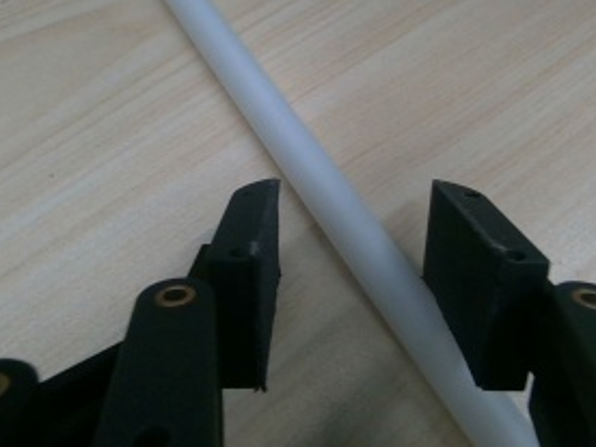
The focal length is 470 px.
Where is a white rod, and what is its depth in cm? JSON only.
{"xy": [493, 422], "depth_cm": 8.0}
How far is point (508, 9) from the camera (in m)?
0.15
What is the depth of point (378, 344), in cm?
10.4
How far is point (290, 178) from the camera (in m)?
0.12
